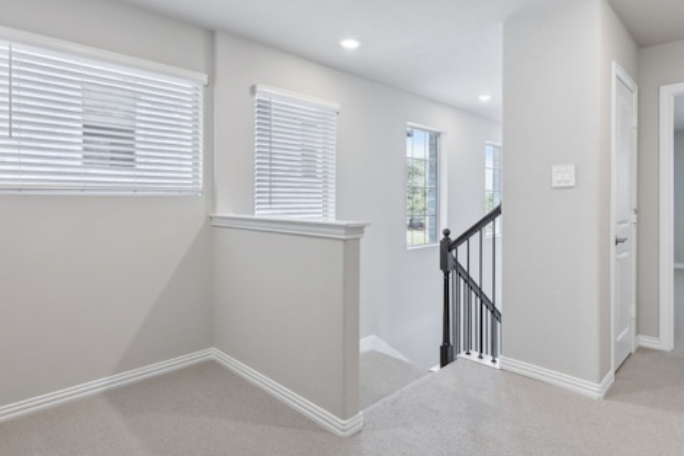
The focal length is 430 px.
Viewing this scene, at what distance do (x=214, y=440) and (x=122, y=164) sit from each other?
5.47 feet

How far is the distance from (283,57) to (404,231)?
7.14 ft

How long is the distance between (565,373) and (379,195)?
2280 mm

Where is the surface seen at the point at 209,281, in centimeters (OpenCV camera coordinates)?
(-94, 37, 306)

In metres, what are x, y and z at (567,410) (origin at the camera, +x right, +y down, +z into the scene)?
(1.21, 0.97, 2.31)

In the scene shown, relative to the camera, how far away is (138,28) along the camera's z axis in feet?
8.64

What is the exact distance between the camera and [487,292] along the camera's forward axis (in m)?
6.13

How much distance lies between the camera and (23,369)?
2308 millimetres

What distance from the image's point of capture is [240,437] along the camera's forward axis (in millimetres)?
2083

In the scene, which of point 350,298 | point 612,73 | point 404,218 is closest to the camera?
point 350,298

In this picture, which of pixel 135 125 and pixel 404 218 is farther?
pixel 404 218

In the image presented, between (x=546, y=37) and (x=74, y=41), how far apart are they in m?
2.77

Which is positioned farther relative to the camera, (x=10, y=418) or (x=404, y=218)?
(x=404, y=218)

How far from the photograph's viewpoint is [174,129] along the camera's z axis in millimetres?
2821

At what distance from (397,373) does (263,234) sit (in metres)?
1.66

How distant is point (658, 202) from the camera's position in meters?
3.23

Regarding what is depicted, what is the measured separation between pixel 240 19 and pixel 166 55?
540 mm

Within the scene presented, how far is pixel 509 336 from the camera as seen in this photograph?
9.18 ft

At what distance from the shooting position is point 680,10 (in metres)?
2.58

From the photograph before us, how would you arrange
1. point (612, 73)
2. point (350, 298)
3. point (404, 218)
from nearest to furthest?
point (350, 298) < point (612, 73) < point (404, 218)

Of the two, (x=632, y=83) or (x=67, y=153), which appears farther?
(x=632, y=83)

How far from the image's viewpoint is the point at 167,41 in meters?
2.76

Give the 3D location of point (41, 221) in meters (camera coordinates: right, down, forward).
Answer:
(-1.63, -0.04, 2.33)
